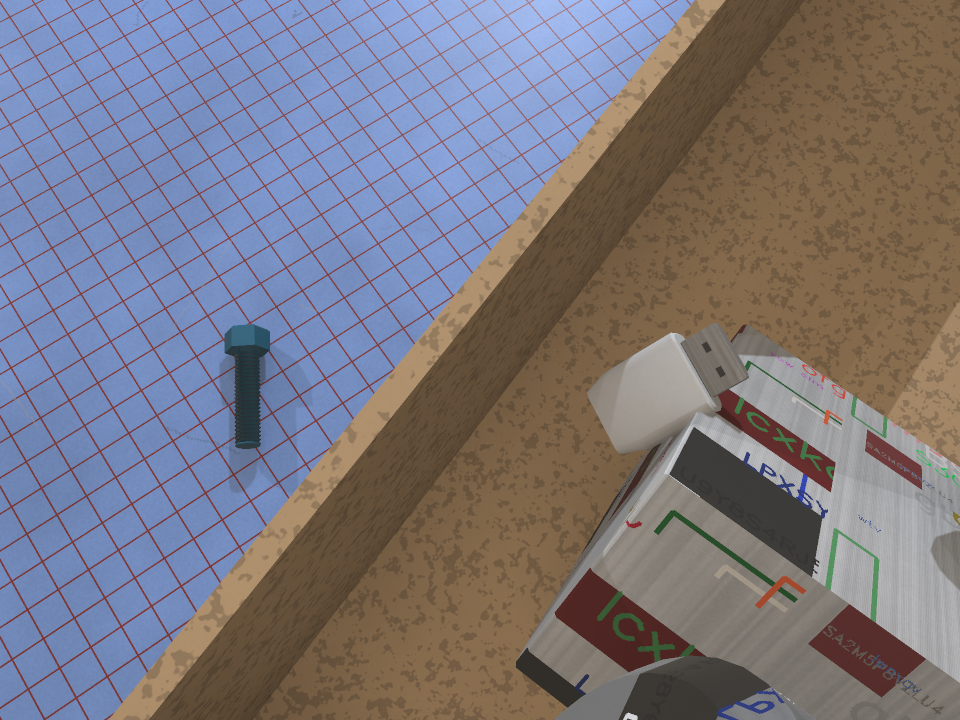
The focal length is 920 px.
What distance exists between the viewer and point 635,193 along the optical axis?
27.1 centimetres

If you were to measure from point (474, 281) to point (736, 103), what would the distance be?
0.193 meters

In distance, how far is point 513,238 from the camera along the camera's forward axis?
0.599ft

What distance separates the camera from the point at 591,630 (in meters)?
0.193

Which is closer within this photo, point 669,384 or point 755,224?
point 669,384

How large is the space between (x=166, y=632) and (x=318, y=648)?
0.046m

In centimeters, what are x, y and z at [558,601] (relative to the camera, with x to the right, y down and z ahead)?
(1.8, 5.4, 20.7)

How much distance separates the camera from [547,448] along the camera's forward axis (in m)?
0.289

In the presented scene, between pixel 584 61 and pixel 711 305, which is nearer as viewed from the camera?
pixel 711 305

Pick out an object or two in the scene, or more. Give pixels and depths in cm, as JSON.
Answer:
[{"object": "bolt", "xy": [247, 379], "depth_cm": 28.6}]

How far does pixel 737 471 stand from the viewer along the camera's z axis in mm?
187

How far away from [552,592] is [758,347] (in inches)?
3.74

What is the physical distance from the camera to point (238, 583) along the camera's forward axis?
0.161 m

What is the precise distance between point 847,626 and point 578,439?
12.9 centimetres

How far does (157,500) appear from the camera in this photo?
283mm

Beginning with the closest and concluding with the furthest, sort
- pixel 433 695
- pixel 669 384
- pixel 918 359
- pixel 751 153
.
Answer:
pixel 669 384, pixel 433 695, pixel 918 359, pixel 751 153

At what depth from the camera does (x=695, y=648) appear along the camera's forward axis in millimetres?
184

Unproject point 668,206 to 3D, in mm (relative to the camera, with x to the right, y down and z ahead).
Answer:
(65, -53, 317)
